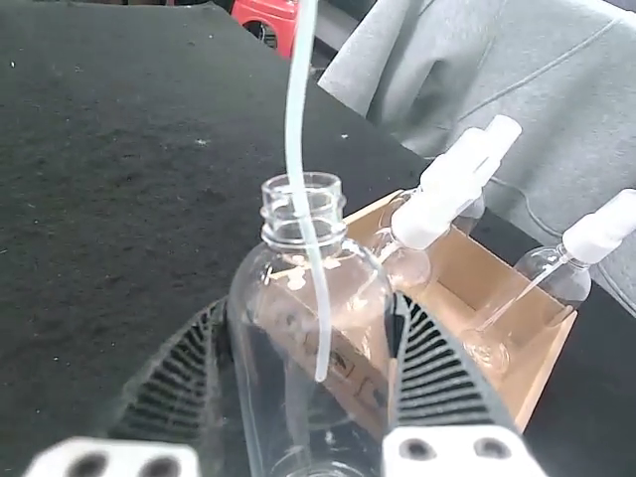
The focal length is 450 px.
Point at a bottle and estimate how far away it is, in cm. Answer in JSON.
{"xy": [270, 338], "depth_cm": 11.1}
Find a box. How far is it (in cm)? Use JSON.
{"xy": [473, 272], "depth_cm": 32.5}
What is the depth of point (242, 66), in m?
0.525
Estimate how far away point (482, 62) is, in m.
0.558
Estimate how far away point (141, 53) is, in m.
0.480
